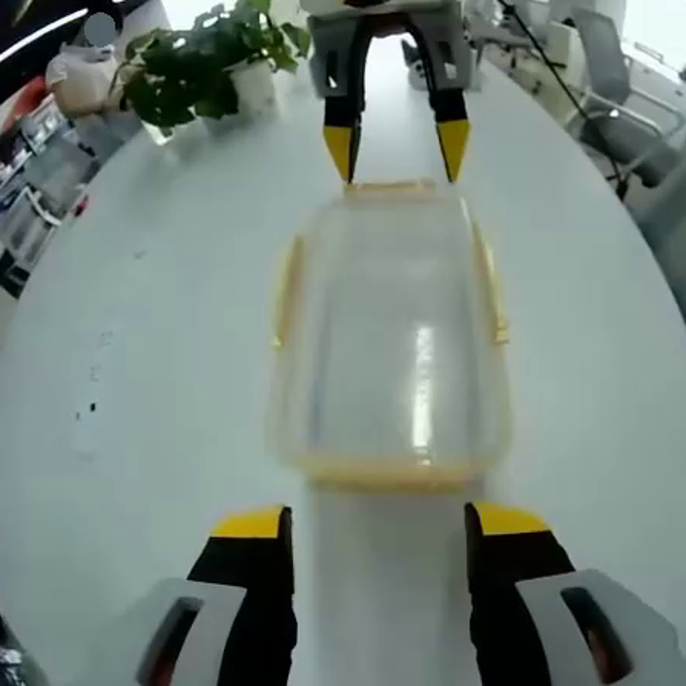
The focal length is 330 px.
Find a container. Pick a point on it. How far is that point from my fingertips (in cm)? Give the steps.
Where the fingertips would meet: pixel (373, 482), depth ≈ 12.4 cm
Container: pixel (390, 401), depth ≈ 21.2 cm
Ahead = object depth - fingertip depth = 21.2 - 12.4 = 8.8 cm
Right of the fingertips ≈ 1.0 cm
Down from the fingertips ≈ -2.1 cm
Total distance = √(ahead² + right² + down²) = √(8.8² + 1.0² + (-2.1)²) = 9.1 cm
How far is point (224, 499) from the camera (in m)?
0.194
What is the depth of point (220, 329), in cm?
25.5
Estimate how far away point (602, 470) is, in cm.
17.2
